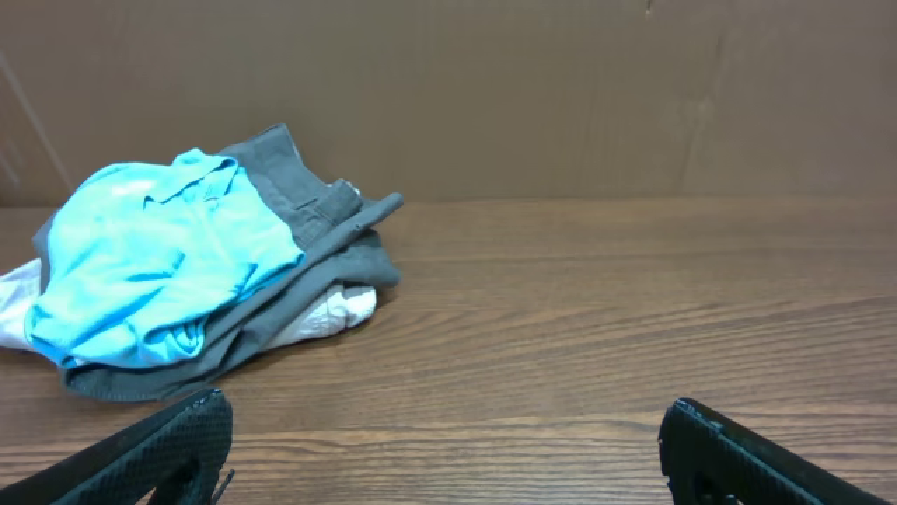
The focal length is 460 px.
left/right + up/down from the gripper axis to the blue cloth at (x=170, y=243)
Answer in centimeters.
20.7 centimeters to the left, 6.9 centimeters down
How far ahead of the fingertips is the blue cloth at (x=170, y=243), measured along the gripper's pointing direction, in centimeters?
23.3 centimeters
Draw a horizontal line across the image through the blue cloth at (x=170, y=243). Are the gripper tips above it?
no
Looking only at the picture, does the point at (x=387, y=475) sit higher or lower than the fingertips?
lower
